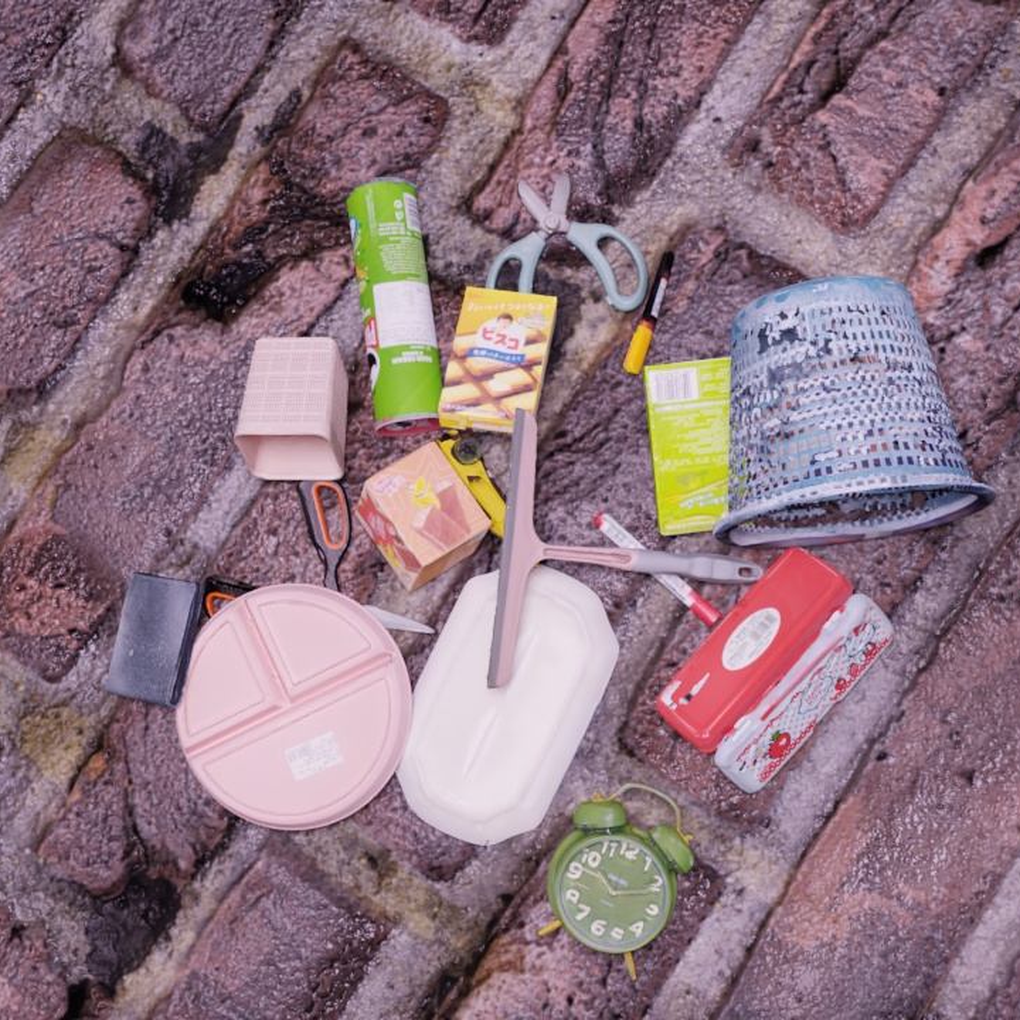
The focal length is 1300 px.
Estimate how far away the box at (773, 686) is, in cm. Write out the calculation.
Edge pixels: (847, 580), (702, 751)
True span: about 20.2 cm
Span in pixels = sqrt((847 - 702)^2 + (751 - 580)^2) = 224 px
Distance from the camera = focal length * true span / span in pixels = 1300 * 20.2 / 224 = 117.2 cm
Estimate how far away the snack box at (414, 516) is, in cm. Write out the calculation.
Edge pixels: (387, 466), (454, 566)
True span: about 11.0 cm
Span in pixels = sqrt((454 - 387)^2 + (566 - 466)^2) = 120 px
Distance from the camera = focal length * true span / span in pixels = 1300 * 11.0 / 120 = 119.2 cm
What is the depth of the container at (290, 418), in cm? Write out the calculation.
Edge pixels: (290, 337), (290, 481)
True span: about 13.5 cm
Span in pixels = 481 - 337 = 144 px
Distance from the camera = focal length * true span / span in pixels = 1300 * 13.5 / 144 = 121.9 cm
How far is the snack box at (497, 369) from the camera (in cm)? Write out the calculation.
Edge pixels: (509, 290), (482, 430)
True span: about 13.2 cm
Span in pixels = sqrt((509 - 482)^2 + (430 - 290)^2) = 143 px
Distance from the camera = focal length * true span / span in pixels = 1300 * 13.2 / 143 = 120.0 cm
